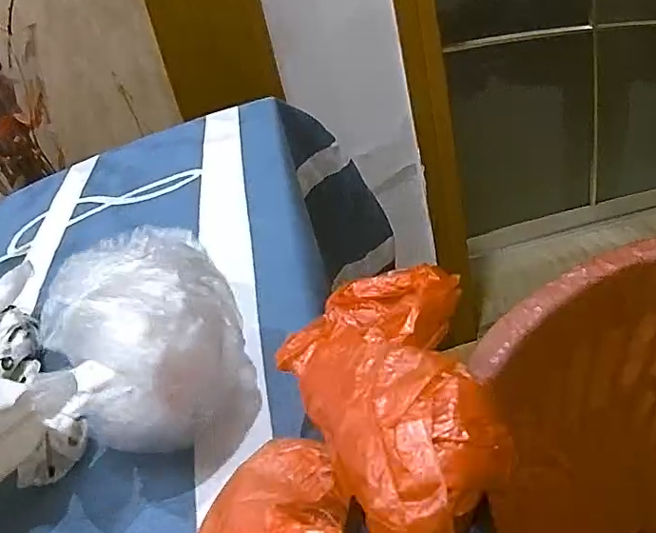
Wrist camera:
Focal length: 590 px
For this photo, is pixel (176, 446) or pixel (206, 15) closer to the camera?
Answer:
Pixel (176, 446).
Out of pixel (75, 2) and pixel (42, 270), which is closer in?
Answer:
I'd say pixel (42, 270).
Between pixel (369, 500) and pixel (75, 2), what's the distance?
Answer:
Around 895 mm, point to point.
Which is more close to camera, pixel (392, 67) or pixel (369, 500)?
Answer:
Pretty sure it's pixel (369, 500).
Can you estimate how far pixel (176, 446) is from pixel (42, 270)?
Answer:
Best guess: 205 mm.
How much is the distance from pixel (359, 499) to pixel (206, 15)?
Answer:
~846 mm
